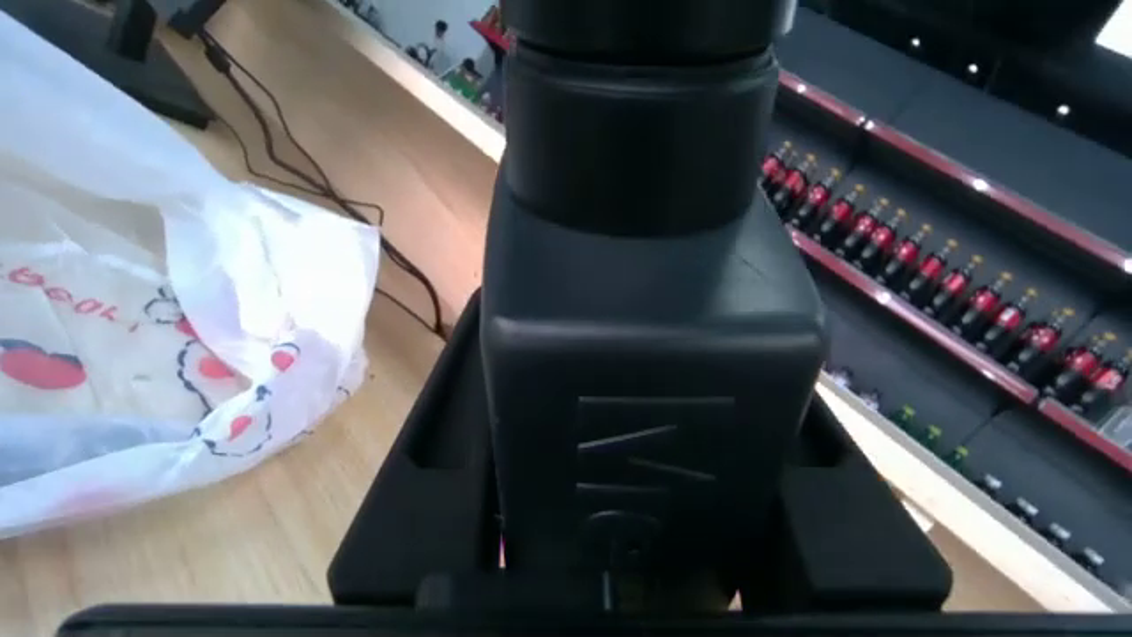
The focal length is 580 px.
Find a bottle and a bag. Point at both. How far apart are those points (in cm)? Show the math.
Bottle: at (894, 273), depth ≈ 172.4 cm
Bag: at (186, 282), depth ≈ 32.2 cm
Gap across the image ≈ 120.7 cm
Depth gap = 172.4 − 32.2 = 140.2 cm
Straight-line distance = √(gap across the image² + depth gap²) = √(120.7² + 140.2²) = 185.0 cm
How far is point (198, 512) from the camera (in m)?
0.248
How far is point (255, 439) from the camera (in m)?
0.237
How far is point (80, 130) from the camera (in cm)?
31.3
